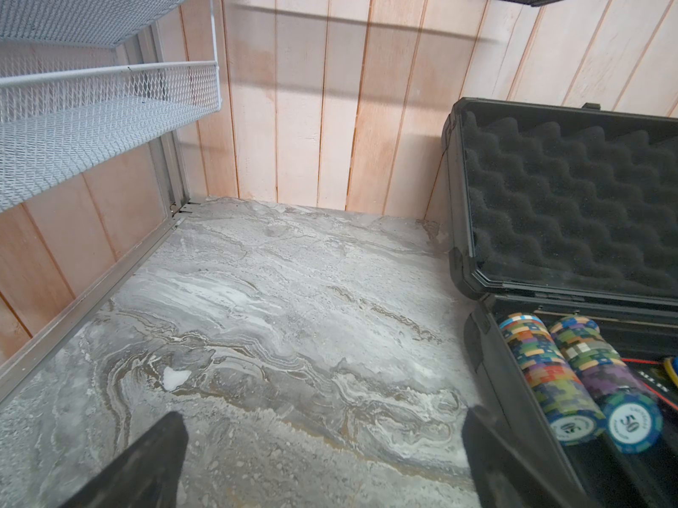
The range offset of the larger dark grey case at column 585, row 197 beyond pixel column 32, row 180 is 18.3 centimetres.
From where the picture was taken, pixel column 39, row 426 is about 17.5 centimetres away.
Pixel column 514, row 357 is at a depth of 19.9 centimetres.
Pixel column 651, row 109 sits 40.1 centimetres from the camera.
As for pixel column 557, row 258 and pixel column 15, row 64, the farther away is pixel column 557, row 258.
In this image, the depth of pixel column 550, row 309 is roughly 25.4 centimetres.
